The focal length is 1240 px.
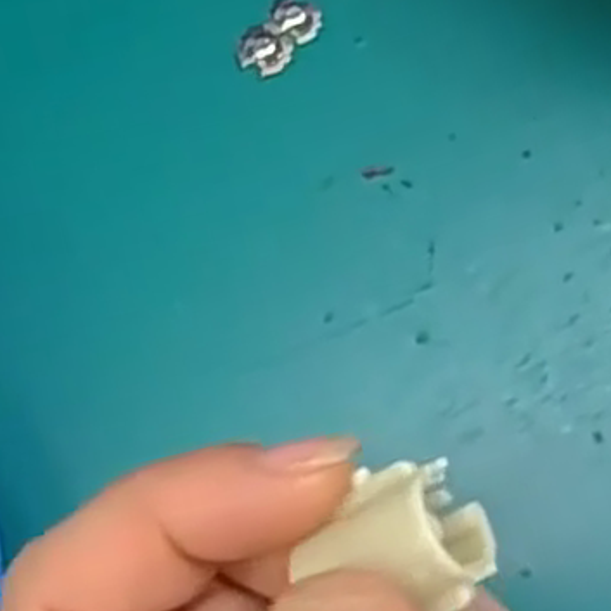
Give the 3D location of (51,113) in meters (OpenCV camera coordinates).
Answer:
(-0.049, -0.037, 0.238)

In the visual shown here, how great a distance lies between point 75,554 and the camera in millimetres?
149

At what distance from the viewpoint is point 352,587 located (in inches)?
5.45

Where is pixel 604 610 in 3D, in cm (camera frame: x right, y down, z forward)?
(5.1, 5.2, 21.3)

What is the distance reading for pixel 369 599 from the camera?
138 millimetres

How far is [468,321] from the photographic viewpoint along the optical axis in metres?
0.23

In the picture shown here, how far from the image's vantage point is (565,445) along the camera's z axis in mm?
218

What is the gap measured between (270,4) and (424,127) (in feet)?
0.13

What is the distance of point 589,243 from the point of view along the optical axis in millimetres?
228

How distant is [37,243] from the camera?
22.8cm

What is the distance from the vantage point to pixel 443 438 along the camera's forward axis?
21.9 centimetres

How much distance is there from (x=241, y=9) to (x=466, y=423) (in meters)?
0.09

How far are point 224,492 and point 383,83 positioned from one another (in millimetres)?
115

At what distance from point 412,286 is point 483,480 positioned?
0.122ft

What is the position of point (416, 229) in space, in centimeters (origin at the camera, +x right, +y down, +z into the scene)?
(2.1, -1.4, 23.0)

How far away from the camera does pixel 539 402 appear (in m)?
0.22

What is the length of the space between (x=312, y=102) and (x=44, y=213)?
55 mm
